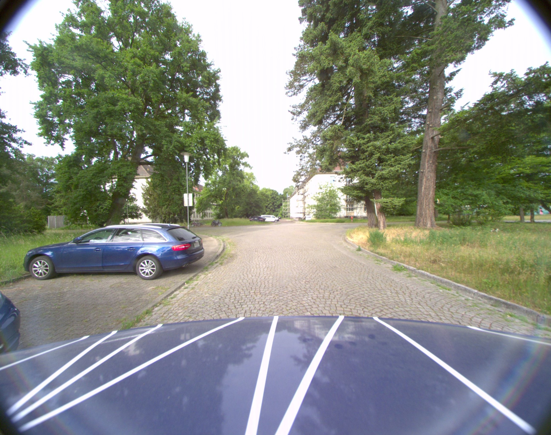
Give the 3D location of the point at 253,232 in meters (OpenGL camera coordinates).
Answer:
(-2.35, -1.33, -19.94)

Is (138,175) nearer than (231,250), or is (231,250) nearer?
(231,250)

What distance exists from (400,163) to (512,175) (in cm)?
1621

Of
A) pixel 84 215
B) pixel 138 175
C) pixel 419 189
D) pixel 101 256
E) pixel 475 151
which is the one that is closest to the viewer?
pixel 101 256

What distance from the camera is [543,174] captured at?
17890 mm

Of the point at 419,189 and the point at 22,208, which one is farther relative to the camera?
the point at 22,208

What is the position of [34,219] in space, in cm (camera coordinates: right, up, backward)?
(-2374, -1, -1896)

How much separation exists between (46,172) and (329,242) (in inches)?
3701

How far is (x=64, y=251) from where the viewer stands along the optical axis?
16.6 ft

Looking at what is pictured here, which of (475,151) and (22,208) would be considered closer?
(475,151)

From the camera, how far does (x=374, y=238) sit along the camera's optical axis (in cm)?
834

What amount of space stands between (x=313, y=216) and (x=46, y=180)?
3361 inches

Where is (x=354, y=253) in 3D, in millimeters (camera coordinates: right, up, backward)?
(3462, -1513, -8661)

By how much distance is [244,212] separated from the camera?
70.6m

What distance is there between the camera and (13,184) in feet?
49.5

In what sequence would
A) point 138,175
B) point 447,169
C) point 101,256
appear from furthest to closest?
point 138,175
point 447,169
point 101,256

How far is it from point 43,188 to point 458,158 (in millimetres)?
95653

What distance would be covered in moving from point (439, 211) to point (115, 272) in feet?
51.6

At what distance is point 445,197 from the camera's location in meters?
11.9

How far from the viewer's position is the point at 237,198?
179 ft

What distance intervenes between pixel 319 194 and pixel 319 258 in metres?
35.7

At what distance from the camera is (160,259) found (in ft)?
16.4

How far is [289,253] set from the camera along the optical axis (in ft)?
28.2
